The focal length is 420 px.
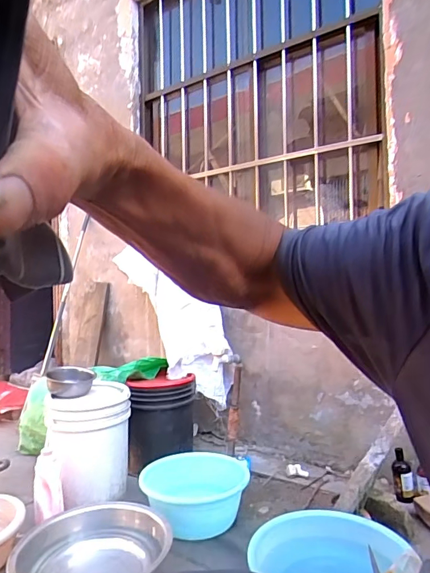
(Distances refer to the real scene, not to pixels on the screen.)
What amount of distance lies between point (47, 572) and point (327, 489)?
0.935 m

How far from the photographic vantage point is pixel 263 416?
6.213ft

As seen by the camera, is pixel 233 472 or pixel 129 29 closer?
pixel 233 472

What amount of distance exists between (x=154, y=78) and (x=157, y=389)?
1727 mm

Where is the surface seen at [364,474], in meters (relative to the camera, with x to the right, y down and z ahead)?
(0.409, 0.515, 1.158)

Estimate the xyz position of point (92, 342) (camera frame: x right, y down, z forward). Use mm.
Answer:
(-741, 340, 2568)

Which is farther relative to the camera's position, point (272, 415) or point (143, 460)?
point (272, 415)

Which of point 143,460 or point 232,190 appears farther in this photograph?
point 232,190

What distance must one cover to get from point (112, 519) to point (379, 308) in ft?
4.072

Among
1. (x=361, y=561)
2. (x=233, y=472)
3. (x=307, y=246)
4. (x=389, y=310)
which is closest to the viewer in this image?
(x=389, y=310)

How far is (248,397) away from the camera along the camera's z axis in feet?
6.349

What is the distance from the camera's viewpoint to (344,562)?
1.036m

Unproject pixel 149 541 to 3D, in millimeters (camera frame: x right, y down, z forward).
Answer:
(-181, 704, 1167)

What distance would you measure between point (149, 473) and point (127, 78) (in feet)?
6.459

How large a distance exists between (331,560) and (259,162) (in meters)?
1.504

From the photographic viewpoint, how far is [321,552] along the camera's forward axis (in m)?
1.061

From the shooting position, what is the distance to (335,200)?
1887 mm

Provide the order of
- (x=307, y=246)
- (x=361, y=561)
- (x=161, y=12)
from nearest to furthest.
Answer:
(x=307, y=246) → (x=361, y=561) → (x=161, y=12)

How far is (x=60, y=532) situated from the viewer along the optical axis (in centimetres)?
119.0

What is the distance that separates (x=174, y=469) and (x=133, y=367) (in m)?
0.489

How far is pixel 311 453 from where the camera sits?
1716 millimetres

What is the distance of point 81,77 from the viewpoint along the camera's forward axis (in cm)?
245.4

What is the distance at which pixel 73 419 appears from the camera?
1.417 meters
